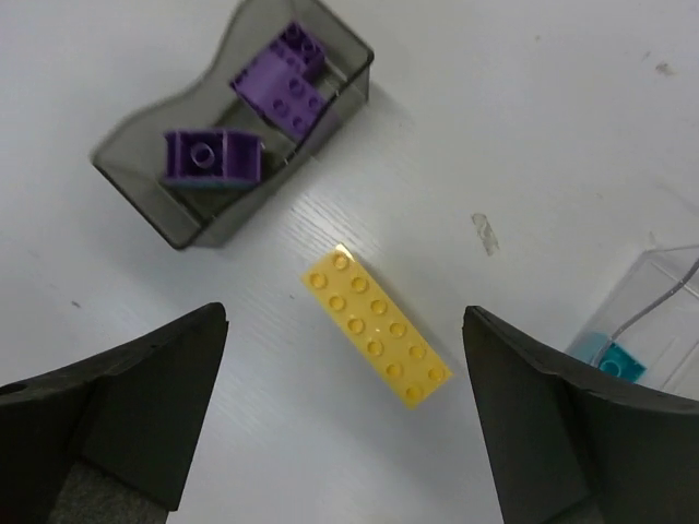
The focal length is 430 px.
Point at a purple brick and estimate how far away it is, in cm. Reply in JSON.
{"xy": [204, 157], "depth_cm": 26.9}
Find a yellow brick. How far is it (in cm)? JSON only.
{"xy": [345, 289], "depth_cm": 23.5}
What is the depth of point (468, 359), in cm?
14.2
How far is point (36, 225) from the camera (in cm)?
31.4
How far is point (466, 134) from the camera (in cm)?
30.0
